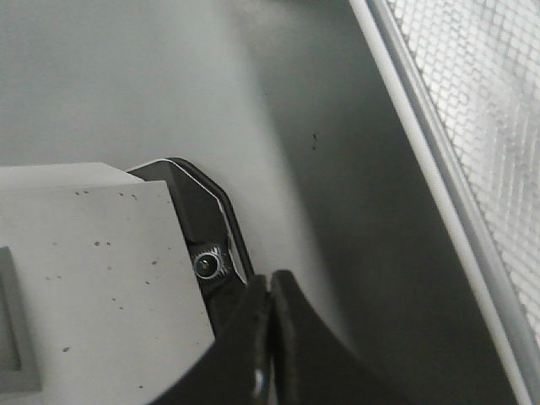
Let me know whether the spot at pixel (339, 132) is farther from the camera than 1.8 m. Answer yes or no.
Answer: no
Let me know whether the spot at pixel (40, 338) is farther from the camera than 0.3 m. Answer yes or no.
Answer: yes
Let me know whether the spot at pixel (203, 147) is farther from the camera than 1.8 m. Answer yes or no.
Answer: no
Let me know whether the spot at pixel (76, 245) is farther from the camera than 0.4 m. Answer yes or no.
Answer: yes
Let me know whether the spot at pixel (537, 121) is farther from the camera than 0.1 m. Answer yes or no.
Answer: yes
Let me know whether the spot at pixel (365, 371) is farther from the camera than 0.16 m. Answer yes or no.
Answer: no
